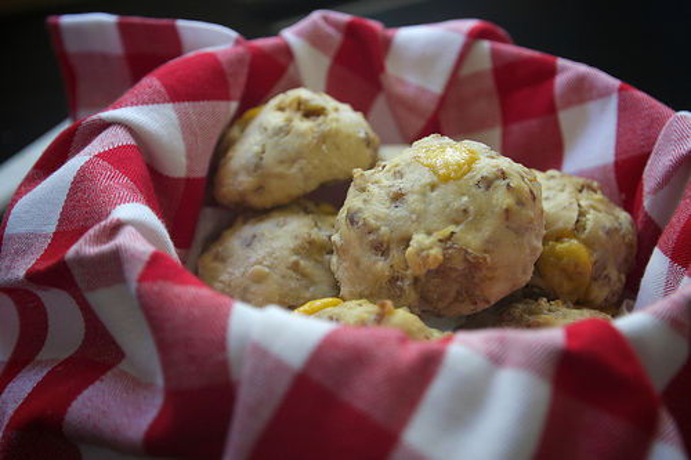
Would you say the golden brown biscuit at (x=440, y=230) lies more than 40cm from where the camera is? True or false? False.
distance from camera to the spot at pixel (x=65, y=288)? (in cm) 22.5cm.
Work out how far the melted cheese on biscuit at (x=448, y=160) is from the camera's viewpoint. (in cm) 22.7cm.
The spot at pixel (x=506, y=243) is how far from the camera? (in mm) 218mm.
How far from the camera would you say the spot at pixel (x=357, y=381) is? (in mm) 178mm.
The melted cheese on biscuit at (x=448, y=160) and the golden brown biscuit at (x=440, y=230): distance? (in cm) 2.3cm.
